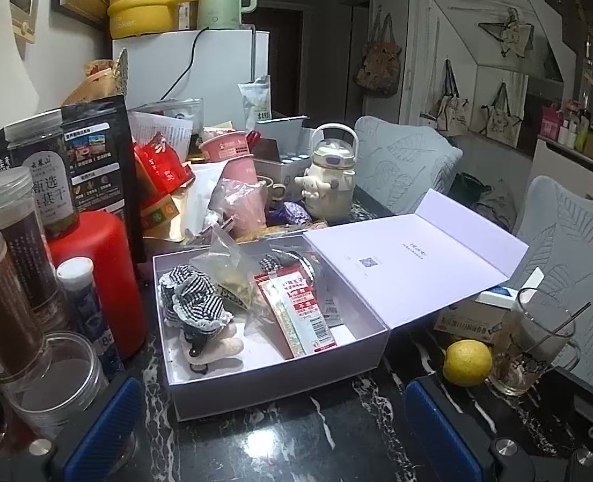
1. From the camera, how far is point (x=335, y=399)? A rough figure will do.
About 31 cm.
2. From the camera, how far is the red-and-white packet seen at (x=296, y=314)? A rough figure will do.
About 36 cm.
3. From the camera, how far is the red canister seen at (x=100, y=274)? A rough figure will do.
About 27 cm.
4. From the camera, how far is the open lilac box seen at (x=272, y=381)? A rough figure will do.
About 28 cm.
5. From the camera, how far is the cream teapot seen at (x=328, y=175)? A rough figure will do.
About 63 cm.
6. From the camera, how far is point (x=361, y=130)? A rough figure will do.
About 98 cm.
